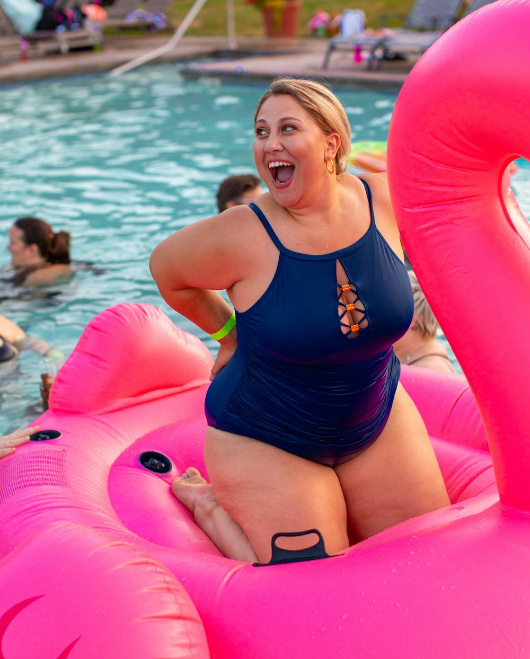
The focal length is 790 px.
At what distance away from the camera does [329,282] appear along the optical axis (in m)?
1.91

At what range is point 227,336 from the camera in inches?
89.5

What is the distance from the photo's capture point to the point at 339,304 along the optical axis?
1904 mm

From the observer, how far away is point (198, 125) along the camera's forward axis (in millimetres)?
9773

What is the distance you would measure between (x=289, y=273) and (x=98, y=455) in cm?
101

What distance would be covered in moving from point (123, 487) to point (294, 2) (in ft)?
48.5

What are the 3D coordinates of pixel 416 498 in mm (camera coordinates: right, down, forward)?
(410, 459, 2137)

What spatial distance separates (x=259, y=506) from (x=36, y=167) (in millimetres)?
6943

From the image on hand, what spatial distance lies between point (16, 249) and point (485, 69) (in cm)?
419

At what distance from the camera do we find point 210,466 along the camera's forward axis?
2139 millimetres

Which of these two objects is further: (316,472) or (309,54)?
(309,54)

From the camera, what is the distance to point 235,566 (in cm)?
187

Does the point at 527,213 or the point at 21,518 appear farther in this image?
the point at 527,213

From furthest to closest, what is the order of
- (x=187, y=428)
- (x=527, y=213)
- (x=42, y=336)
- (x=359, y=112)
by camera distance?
(x=359, y=112), (x=527, y=213), (x=42, y=336), (x=187, y=428)

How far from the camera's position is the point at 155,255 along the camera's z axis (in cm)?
213

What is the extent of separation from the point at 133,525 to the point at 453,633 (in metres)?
1.01

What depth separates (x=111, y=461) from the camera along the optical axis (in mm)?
2570

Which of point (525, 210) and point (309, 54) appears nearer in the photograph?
point (525, 210)

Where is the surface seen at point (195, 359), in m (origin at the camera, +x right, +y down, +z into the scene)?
(-0.26, 0.11, 2.98)

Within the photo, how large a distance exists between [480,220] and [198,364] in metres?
1.51

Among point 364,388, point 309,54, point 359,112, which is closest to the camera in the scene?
point 364,388

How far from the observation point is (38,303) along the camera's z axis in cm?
509

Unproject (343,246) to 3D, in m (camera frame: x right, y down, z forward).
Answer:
(0.19, -0.21, 1.96)
